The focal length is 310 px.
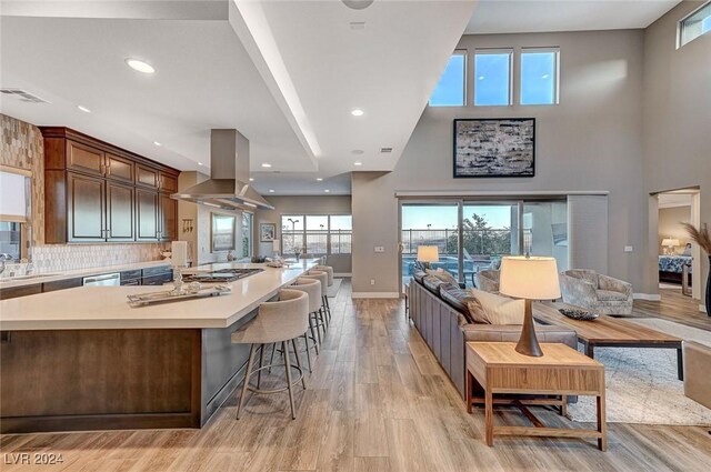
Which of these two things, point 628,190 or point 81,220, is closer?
point 81,220

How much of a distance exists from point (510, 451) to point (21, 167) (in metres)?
5.65

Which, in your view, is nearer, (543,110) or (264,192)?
(543,110)

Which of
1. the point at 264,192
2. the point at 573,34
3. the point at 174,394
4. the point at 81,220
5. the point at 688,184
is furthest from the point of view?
the point at 264,192

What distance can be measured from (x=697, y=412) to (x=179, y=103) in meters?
4.83

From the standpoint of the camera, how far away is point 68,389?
2018mm

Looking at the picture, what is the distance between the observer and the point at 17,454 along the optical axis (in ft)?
5.92

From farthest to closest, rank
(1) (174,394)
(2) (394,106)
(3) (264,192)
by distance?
(3) (264,192) > (2) (394,106) > (1) (174,394)

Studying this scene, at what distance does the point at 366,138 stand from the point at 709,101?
614 cm

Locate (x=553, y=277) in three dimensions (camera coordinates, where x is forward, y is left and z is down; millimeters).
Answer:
(1942, -1249, 259)

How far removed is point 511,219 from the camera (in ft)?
22.8

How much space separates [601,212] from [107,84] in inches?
333

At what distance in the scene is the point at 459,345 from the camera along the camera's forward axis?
8.11ft

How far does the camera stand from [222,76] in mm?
2268

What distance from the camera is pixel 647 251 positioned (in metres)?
6.57

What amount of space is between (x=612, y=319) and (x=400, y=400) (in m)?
2.61

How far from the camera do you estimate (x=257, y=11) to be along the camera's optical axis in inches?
80.2

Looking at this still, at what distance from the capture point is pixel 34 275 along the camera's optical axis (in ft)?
11.7

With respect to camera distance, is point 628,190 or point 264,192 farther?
point 264,192

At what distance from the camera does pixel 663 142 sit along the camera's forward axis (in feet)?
20.3

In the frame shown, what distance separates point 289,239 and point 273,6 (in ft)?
30.1

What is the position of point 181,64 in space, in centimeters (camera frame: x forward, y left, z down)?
(212, 119, -117)

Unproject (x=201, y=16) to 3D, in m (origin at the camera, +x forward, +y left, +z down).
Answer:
(1.66, 0.83, -1.18)
